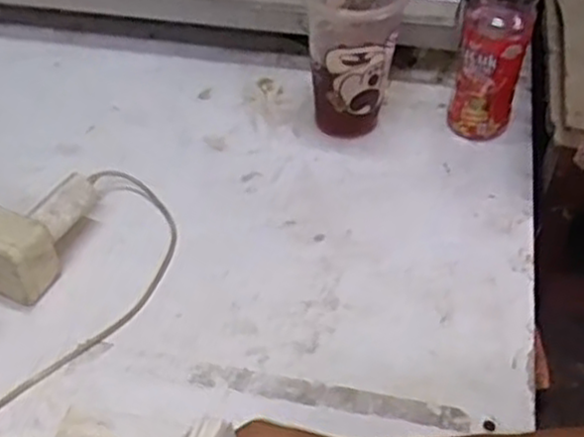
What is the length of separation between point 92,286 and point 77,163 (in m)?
0.162

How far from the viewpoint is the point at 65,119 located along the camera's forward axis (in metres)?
0.760

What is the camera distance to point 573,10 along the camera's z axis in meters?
0.744

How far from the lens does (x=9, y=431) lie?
507 mm

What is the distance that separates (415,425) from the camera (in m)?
0.508

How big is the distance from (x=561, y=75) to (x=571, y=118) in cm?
6.0

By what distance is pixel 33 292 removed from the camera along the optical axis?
1.883 ft

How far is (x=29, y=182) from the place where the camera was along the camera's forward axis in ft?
2.264

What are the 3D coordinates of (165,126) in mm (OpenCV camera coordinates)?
(-127, -92, 763)

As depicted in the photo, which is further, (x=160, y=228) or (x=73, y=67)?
(x=73, y=67)

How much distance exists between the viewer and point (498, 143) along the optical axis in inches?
28.72

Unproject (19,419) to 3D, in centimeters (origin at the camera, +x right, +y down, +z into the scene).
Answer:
(-18.8, 13.9, 51.3)

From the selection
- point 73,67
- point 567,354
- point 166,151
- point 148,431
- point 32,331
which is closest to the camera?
point 148,431

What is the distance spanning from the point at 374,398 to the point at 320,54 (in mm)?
312

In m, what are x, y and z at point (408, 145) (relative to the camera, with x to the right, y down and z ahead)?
(0.111, -0.070, 0.737)

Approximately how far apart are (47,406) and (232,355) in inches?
5.32

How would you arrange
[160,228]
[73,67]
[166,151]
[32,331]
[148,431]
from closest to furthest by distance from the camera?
1. [148,431]
2. [32,331]
3. [160,228]
4. [166,151]
5. [73,67]

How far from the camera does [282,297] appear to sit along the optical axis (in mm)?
587

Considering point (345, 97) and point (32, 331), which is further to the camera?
point (345, 97)

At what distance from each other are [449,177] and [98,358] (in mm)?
349

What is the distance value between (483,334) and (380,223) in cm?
13.6

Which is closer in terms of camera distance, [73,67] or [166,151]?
[166,151]

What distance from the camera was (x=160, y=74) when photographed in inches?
32.72
